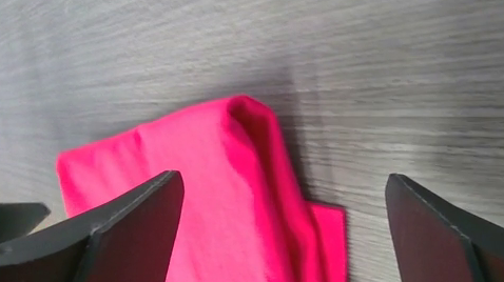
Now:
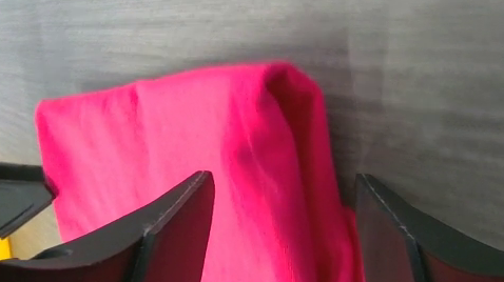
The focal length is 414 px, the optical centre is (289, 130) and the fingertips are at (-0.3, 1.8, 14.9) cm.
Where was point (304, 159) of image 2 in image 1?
[267, 164]
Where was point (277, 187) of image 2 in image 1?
[251, 191]
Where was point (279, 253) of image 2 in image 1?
[260, 245]
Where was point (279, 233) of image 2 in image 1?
[257, 228]
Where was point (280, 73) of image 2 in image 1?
[240, 103]
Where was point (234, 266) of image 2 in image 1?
[228, 261]
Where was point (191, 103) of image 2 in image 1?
[181, 134]
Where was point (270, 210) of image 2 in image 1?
[248, 211]
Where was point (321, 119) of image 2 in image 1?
[276, 134]
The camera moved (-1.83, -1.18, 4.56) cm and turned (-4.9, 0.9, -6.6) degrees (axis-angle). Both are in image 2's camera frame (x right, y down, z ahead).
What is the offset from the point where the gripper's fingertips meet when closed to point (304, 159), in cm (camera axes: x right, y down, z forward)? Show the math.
Match in image 1: (267, 164)
Lens distortion: small
Without the rotation = (267, 164) rotated by (4.9, -0.9, 6.6) degrees = (259, 125)
Shift in x = 259 − 304 = -45 px
Pixels from centre = 259 − 289 = -30 px
Depth = (focal length × move right − pixels from centre × move ahead) / shift = (414 × (-1.83) − (-30) × 4.56) / (-45) = (-757.62 − (-136.8)) / (-45) = -620.82 / (-45) = 13.8 cm
Right of the camera = (x − centre x) × depth / focal length = (304 − 289) × 13.8 / 414 = 0.5 cm
Down from the camera = (y − centre y) × depth / focal length = (159 − 130) × 13.8 / 414 = 1.0 cm
Offset = (right, down, depth) − fingertips = (0.5, 1.0, 13.8) − (-0.3, 1.8, 14.9) = (0.8, -0.8, -1.1) cm
Is that point where the fingertips would close? maybe
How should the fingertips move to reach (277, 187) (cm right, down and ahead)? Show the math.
Match in image 1: (251, 191)
Lens distortion: small
Without the rotation = (251, 191) rotated by (4.9, -0.9, 6.6) degrees = (240, 150)
Shift in x = 240 − 277 = -37 px
Pixels from centre = 240 − 289 = -49 px
Depth = (focal length × move right − pixels from centre × move ahead) / shift = (414 × (-1.83) − (-49) × 4.56) / (-37) = (-757.62 − (-223.44)) / (-37) = -534.18 / (-37) = 14.4 cm
Right of the camera = (x − centre x) × depth / focal length = (277 − 289) × 14.4 / 414 = -0.4 cm
Down from the camera = (y − centre y) × depth / focal length = (187 − 130) × 14.4 / 414 = 2.0 cm
Offset = (right, down, depth) − fingertips = (-0.4, 2.0, 14.4) − (-0.3, 1.8, 14.9) = (-0.1, 0.2, -0.5) cm
Is that point where the fingertips would close? yes
